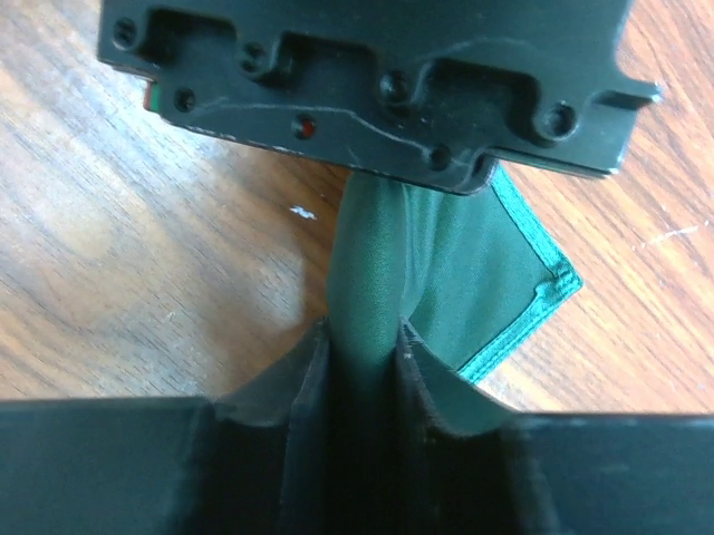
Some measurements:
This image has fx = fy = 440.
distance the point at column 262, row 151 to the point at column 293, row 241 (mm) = 33
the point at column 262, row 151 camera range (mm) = 151
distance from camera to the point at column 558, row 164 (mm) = 60
